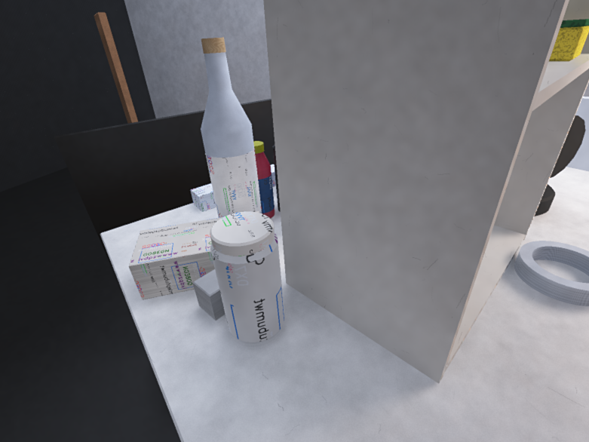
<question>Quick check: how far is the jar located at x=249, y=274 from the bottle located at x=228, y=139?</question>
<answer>approximately 22.7 cm</answer>
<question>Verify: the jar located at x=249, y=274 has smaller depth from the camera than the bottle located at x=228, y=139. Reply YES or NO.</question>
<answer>YES</answer>
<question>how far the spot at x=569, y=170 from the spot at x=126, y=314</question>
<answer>approximately 150.4 cm</answer>
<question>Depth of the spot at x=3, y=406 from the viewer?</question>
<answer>approximately 93.6 cm</answer>
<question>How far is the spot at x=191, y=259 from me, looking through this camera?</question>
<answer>approximately 40.2 cm</answer>
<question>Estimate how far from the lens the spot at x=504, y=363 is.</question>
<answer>approximately 31.5 cm</answer>
